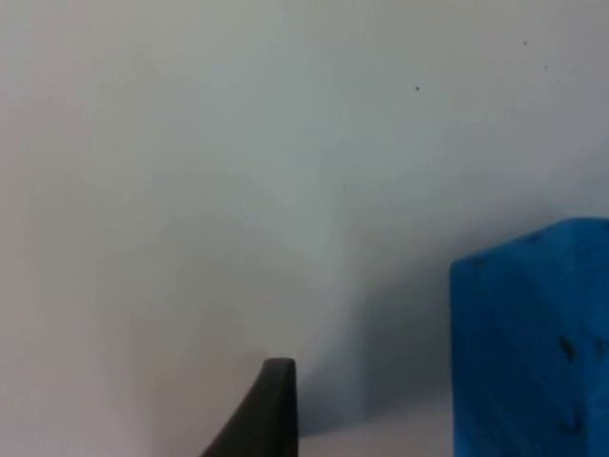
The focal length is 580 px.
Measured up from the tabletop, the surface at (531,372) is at 4 centimeters.
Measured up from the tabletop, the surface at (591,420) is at 5 centimeters.
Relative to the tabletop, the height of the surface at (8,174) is 0 centimeters.
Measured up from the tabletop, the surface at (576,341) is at 5 centimeters.
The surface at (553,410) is 4 centimeters above the tabletop.
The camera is 13 centimeters above the tabletop.
